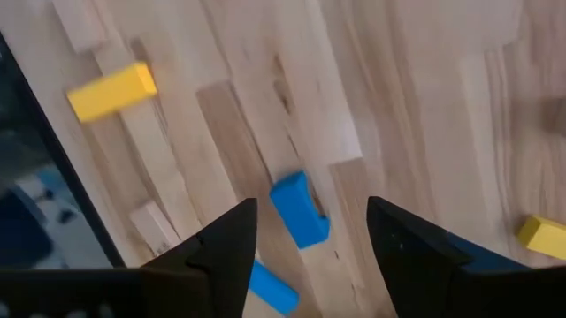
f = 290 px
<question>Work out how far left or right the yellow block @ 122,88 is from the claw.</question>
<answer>Something like 16.6 cm left.</answer>
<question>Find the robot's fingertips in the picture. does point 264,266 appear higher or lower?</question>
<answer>In the picture, point 264,266 appears lower than the robot's fingertips.</answer>
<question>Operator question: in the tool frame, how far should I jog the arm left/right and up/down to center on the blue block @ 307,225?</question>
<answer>It's 0.6 cm right and 8.8 cm down in the gripper's frame.</answer>
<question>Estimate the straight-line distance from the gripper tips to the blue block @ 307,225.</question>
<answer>The blue block @ 307,225 is 15.0 cm away.</answer>
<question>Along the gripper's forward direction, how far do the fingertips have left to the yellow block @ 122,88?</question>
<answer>17.7 cm ahead.</answer>
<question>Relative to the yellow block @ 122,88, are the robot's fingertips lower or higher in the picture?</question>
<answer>The robot's fingertips are lower in the picture.</answer>
